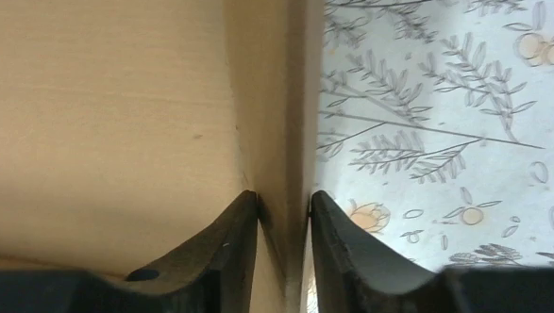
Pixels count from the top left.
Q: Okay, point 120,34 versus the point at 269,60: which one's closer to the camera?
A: The point at 269,60, it seems.
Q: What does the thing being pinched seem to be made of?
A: Cardboard or wood, by the look of it
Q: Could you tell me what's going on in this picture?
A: Two black gripper fingers are closed around the edge of a tan, box-like object resting on a white surface printed with leafy sprigs.
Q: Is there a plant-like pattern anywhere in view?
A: Yes, there are leafy sprigs printed on the pale surface at the right.
